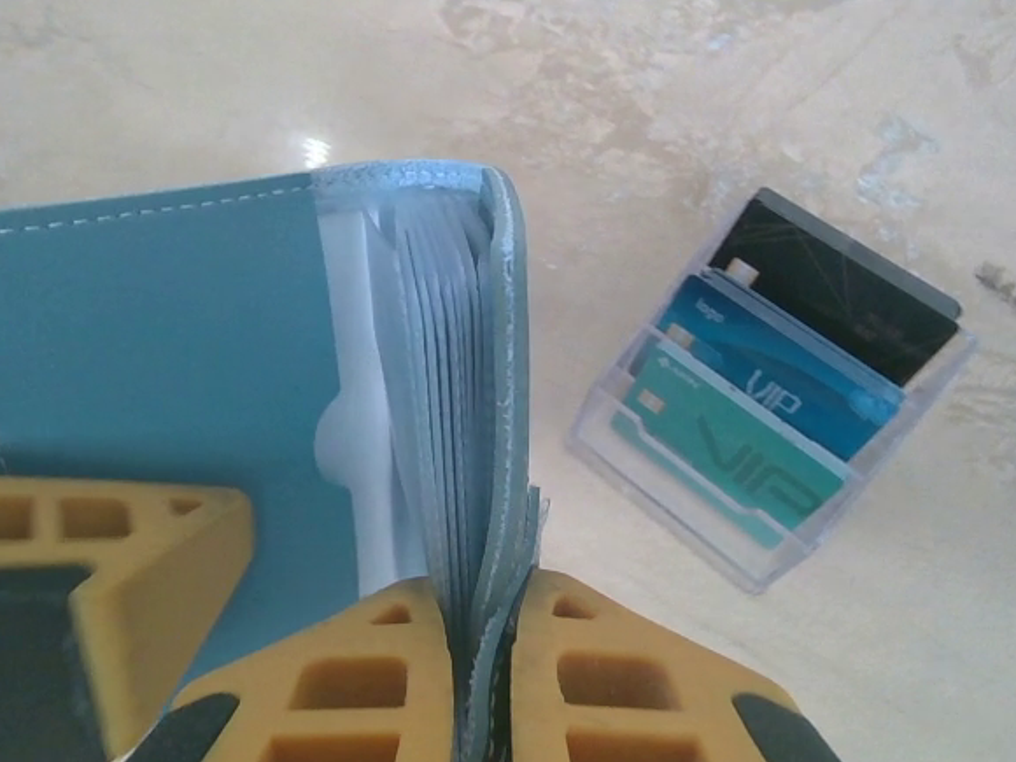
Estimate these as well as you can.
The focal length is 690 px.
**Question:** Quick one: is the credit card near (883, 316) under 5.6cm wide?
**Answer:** Yep.

